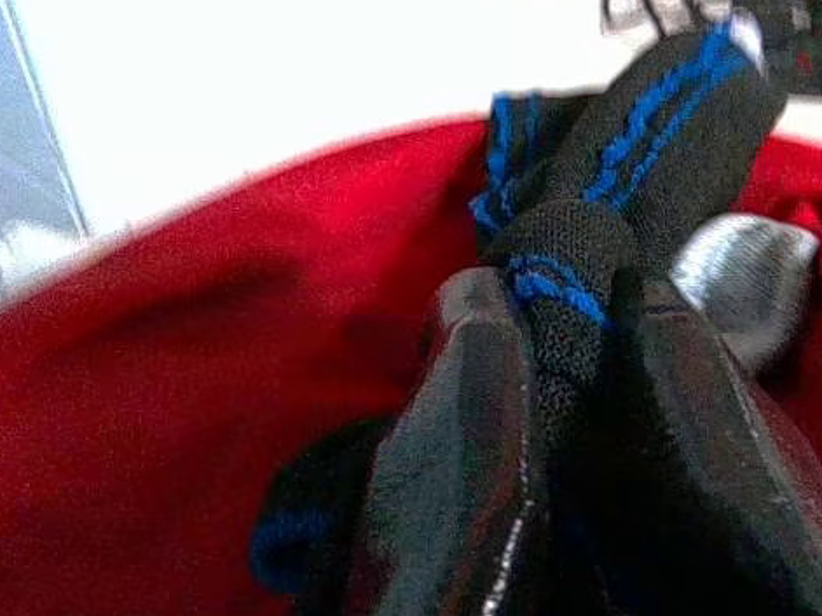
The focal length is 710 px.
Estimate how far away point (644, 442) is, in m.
0.064
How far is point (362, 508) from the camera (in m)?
0.060
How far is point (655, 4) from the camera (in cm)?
54.3
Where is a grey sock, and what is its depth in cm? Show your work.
Position in the image: (742, 285)
Endpoints: (710, 222), (799, 324)
Apparent size = sqrt((799 - 710)^2 + (324 - 222)^2) = 135 px
True size: about 2.2 cm
Depth = focal length * true size / apparent size = 710 * 2.2 / 135 = 11.6 cm
